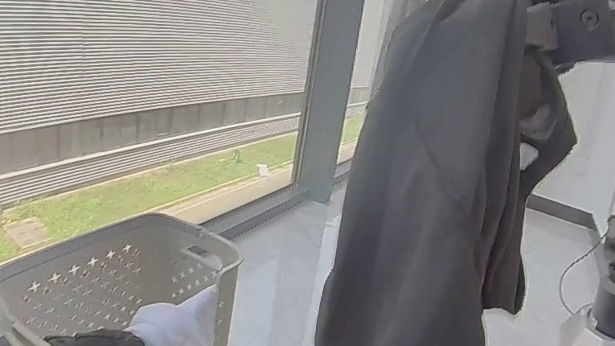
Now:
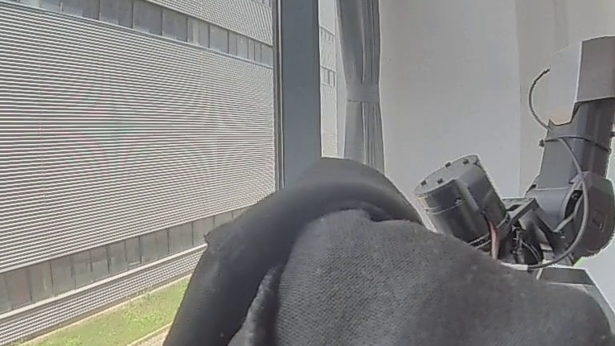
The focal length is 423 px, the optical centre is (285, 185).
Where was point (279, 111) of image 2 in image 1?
out of view
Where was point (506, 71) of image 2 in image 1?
out of view
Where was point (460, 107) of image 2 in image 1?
hidden
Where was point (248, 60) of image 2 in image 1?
out of view
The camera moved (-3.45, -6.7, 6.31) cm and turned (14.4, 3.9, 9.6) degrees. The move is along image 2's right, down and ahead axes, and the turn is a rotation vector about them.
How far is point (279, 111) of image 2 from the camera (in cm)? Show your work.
Match in image 1: out of view, so can't triangulate
Estimated depth ≈ 153.4 cm
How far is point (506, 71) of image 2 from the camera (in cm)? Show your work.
Match in image 1: out of view, so can't triangulate
Estimated depth ≈ 183.6 cm
